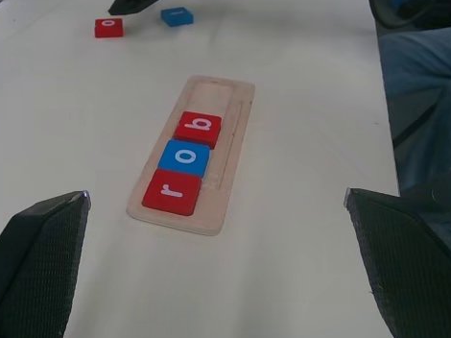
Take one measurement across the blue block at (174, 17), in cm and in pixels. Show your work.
Real size ≈ 3.1 cm
Edge pixels: (161, 19), (192, 15)
Size in pixels = √((192 − 161)² + (19 − 15)²) = 31 px
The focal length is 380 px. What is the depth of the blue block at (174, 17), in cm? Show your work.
Depth = focal length × real size ÷ size in pixels = 380 × 3.1 ÷ 31 = 38.0 cm
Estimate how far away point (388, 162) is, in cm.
24.8
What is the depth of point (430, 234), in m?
0.069
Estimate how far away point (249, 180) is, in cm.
23.0
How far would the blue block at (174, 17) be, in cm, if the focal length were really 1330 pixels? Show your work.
Depth = focal length × real size ÷ size in pixels = 1330 × 3.1 ÷ 31 = 133.0 cm
